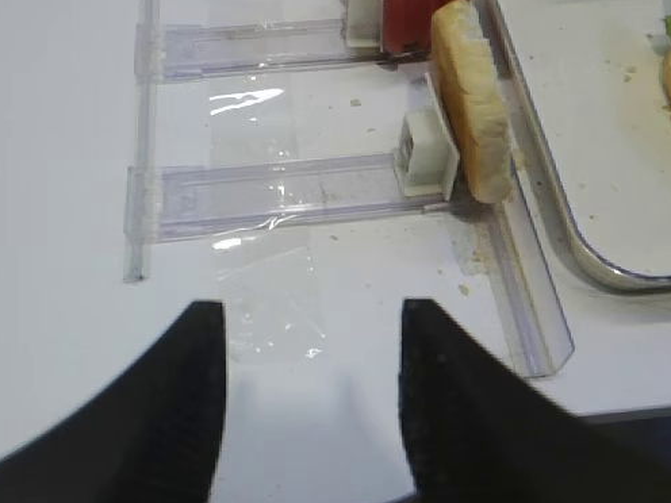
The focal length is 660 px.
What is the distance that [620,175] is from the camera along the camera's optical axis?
33.2 centimetres

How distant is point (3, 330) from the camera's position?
0.947 ft

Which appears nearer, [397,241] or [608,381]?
[608,381]

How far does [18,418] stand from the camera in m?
0.271

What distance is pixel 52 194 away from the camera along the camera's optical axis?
0.322m

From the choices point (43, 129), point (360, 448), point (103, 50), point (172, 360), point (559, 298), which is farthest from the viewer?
point (103, 50)

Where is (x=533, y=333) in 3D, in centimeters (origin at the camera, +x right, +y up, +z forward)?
(8.5, -3.5, 29.4)

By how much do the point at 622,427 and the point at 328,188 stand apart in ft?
0.539

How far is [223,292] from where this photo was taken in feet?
0.984

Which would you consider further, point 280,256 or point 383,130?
point 383,130

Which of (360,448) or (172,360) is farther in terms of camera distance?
(360,448)

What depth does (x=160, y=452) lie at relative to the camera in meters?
0.076

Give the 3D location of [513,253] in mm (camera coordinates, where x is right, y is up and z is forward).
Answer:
(82, -1, 313)

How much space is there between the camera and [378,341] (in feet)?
0.954

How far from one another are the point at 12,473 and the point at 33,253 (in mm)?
265

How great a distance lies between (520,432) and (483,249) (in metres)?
0.242

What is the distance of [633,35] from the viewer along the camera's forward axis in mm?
378

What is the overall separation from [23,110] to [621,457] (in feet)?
1.155

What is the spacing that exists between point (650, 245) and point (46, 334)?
274mm

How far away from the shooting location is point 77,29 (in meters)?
0.377

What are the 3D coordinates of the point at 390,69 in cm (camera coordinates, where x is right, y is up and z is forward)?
(3.1, 10.2, 36.5)

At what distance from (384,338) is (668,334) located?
121mm

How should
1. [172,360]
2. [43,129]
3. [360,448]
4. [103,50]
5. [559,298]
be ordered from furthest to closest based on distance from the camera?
1. [103,50]
2. [43,129]
3. [559,298]
4. [360,448]
5. [172,360]
